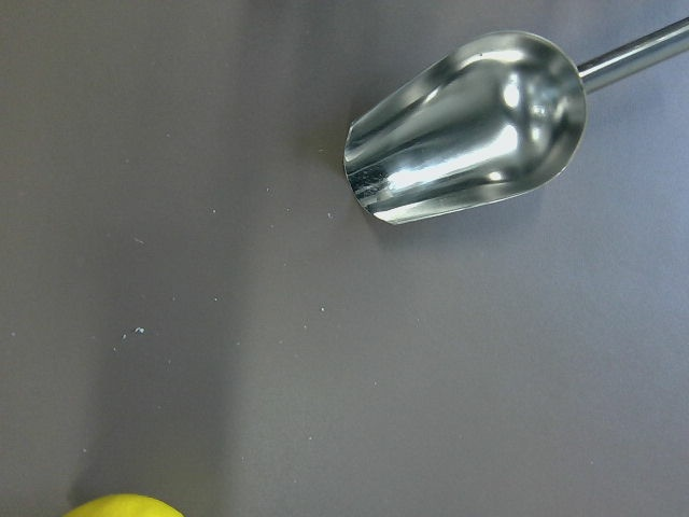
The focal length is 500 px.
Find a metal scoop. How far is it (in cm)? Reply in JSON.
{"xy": [468, 123], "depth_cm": 31.0}
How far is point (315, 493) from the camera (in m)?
0.337
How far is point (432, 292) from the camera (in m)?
0.339
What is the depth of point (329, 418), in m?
0.336
